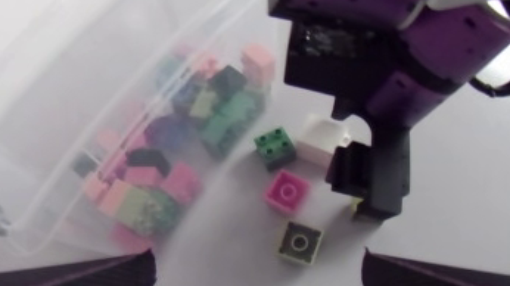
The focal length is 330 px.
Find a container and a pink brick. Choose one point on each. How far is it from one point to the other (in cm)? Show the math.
Container: at (89, 145), depth ≈ 15.2 cm
Pink brick: at (286, 193), depth ≈ 29.8 cm
Gap in the image plane ≈ 11.5 cm
Depth gap = 29.8 - 15.2 = 14.6 cm
Total distance = sqrt(gap in the image plane^2 + depth gap^2) = sqrt(11.5^2 + 14.6^2) = 18.6 cm
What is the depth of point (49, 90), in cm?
27.2
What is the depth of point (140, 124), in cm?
19.0
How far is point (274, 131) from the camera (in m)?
0.319
